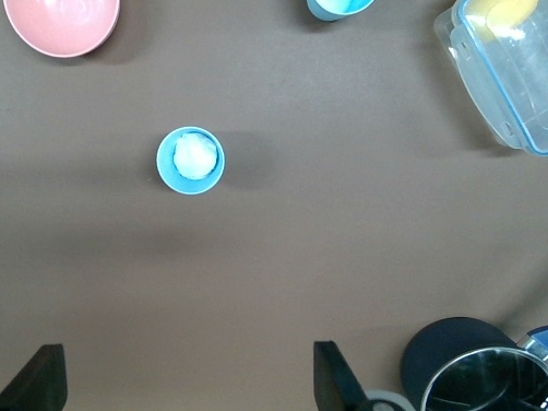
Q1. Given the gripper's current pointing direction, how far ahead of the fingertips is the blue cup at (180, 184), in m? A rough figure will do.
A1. 0.38 meters

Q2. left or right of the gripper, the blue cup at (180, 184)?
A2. Left

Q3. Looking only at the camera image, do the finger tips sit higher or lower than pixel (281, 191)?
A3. Lower

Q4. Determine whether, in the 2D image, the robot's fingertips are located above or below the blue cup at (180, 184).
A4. Below

